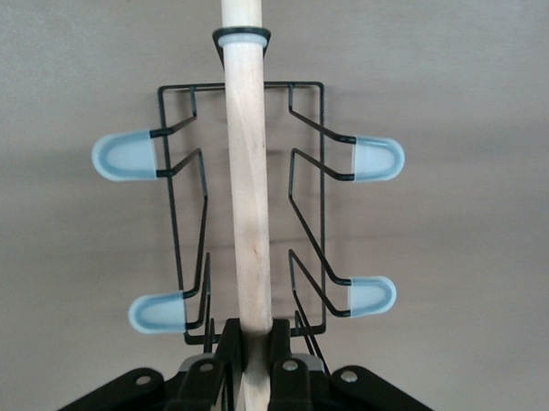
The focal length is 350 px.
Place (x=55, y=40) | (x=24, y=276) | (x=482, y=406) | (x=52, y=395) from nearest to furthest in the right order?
1. (x=55, y=40)
2. (x=24, y=276)
3. (x=52, y=395)
4. (x=482, y=406)

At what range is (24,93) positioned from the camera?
0.947ft

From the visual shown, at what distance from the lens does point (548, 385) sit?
415mm

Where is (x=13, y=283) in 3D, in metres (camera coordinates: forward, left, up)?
(0.343, 0.255, -0.076)

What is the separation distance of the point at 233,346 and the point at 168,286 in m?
0.234

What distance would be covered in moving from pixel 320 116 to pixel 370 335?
24.2 centimetres

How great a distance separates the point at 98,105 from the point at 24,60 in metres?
0.063

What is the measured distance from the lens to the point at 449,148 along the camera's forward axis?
0.318 meters

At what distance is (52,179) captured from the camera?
31.2cm

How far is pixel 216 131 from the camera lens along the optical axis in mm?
305

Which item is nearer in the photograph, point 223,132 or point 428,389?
point 223,132

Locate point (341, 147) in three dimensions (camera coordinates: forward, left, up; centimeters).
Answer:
(31.4, -6.1, 5.2)

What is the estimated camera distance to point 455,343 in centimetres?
39.0

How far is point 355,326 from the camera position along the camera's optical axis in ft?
1.235

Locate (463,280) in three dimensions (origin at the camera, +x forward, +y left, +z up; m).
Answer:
(0.364, -0.199, -0.079)

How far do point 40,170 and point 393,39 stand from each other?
32.3 cm

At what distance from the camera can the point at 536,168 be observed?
328 mm

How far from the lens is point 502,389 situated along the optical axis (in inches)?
16.33

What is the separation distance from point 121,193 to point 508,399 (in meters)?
0.502

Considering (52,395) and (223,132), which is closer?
(223,132)

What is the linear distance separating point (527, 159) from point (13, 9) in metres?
0.454

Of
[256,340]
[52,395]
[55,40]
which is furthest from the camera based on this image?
[52,395]

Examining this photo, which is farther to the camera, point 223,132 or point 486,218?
point 486,218
